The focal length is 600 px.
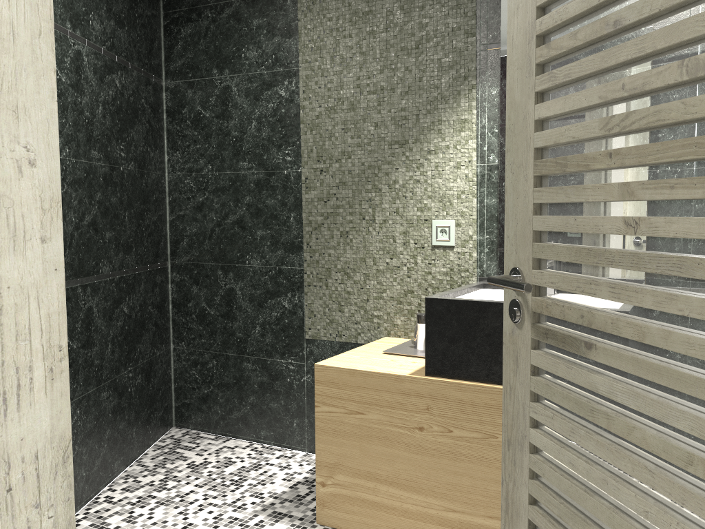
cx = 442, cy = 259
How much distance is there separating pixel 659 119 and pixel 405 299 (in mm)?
2223

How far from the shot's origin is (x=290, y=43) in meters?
3.34

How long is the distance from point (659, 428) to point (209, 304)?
10.5 feet

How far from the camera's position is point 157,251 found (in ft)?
12.0

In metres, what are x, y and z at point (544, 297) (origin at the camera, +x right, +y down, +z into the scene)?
(0.25, 0.09, 1.45)

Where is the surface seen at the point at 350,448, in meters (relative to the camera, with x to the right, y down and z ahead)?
(-0.40, 0.81, 2.59)

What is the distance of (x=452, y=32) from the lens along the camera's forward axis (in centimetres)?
295

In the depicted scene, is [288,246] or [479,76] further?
[288,246]

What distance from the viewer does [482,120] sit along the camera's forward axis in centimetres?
292

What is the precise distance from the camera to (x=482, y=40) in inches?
114

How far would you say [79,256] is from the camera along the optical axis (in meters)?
2.80

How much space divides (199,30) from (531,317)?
3098 millimetres

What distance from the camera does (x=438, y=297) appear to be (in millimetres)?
2409

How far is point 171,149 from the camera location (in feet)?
12.3

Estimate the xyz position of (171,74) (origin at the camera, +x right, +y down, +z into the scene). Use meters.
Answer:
(-1.67, -1.15, 3.71)

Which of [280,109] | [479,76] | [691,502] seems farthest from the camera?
[280,109]

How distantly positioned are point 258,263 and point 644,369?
2838 mm

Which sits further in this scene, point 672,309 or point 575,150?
point 575,150

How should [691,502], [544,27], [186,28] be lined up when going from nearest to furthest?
[691,502] → [544,27] → [186,28]

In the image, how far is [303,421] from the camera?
137 inches

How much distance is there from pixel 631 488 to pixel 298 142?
272 centimetres

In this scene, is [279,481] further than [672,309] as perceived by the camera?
Yes

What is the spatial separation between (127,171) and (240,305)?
0.97 m
